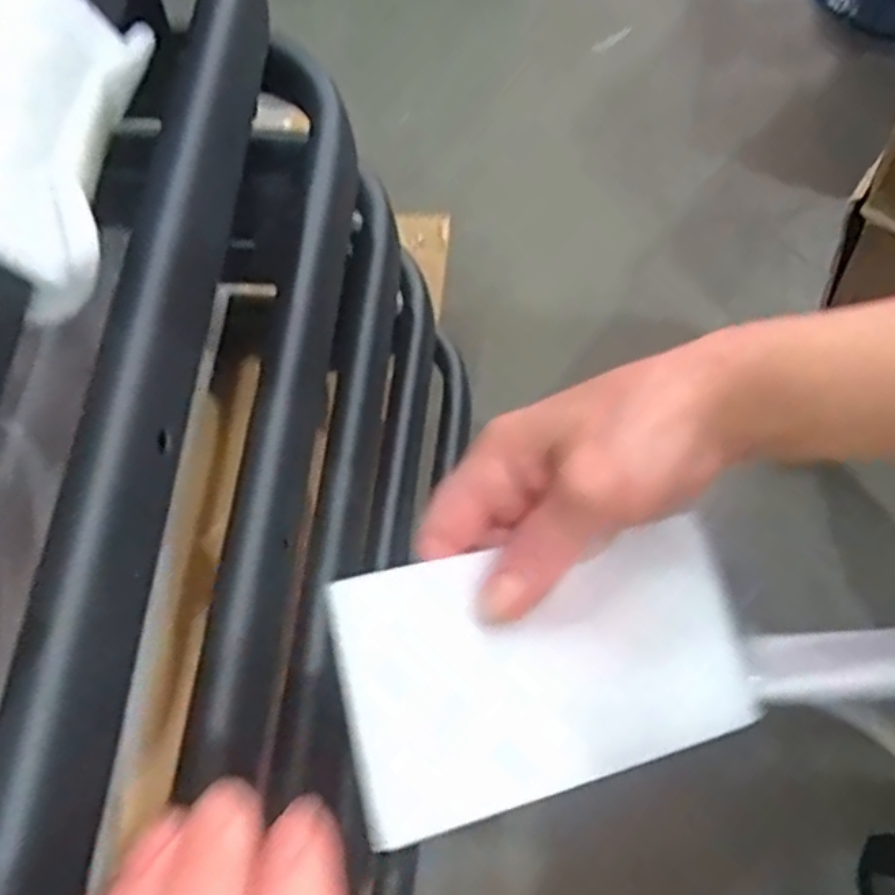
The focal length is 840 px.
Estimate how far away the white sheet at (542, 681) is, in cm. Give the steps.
Opposite edges: (346, 721), (733, 625)
Physical span ≈ 13.6 cm
Apparent span = √((733 - 346)² + (721 - 625)²) = 399 px
Distance from the camera = focal length · physical span / apparent span = 840 · 13.6 / 399 = 28.6 cm
